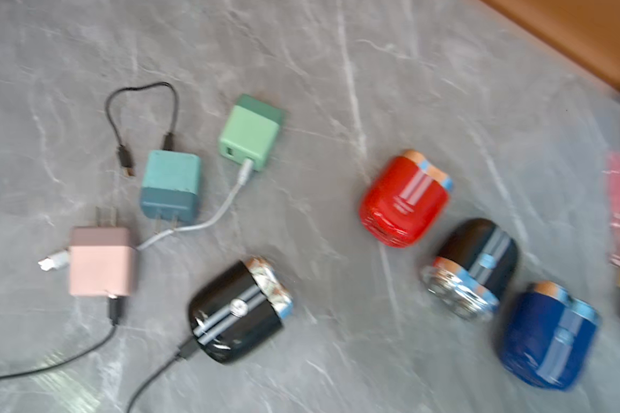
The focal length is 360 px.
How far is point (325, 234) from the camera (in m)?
0.298
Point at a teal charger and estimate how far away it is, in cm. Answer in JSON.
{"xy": [170, 187], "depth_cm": 26.9}
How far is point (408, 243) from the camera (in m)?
0.281
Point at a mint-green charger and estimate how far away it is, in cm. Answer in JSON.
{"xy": [250, 131], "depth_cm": 28.8}
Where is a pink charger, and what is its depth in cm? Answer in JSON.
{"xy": [103, 263], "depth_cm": 24.9}
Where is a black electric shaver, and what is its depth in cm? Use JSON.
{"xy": [235, 309], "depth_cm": 24.4}
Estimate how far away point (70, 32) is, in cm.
33.0
